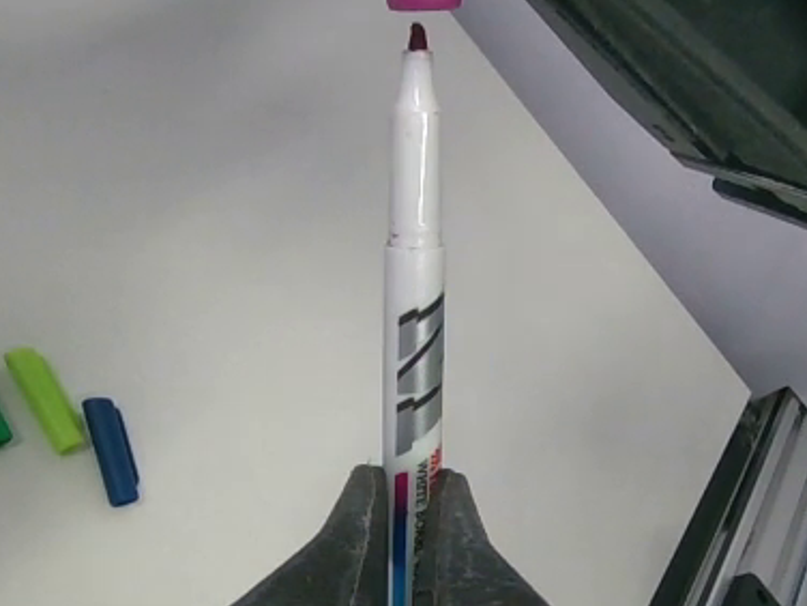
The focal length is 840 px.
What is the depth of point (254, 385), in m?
0.37
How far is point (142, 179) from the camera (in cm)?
37.8
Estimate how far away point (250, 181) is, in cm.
41.5
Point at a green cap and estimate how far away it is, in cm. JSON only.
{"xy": [33, 374], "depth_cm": 30.7}
